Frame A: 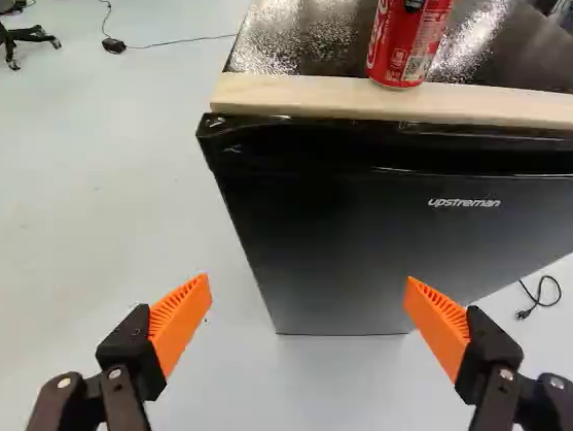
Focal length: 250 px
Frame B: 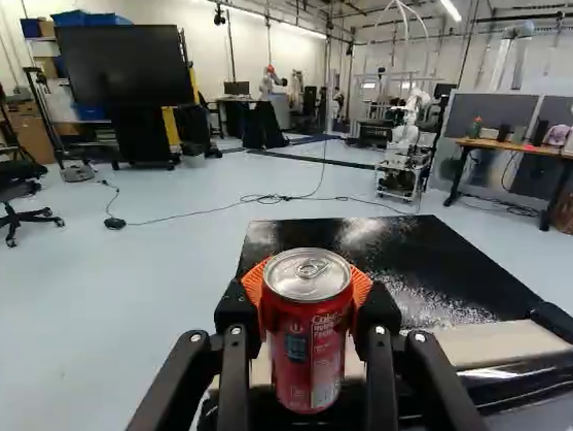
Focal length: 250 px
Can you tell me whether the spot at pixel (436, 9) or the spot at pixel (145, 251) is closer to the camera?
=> The spot at pixel (145, 251).
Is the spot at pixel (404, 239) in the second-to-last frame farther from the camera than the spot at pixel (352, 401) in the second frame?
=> Yes.
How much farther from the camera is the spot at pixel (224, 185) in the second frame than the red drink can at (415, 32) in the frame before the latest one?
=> 3230mm.
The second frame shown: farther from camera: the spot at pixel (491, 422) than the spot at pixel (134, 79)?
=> No.
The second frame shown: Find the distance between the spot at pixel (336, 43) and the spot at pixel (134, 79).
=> About 6391mm.
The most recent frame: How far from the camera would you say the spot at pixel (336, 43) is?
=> About 7494mm.
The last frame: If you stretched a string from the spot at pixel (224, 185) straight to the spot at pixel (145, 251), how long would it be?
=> About 1627mm.
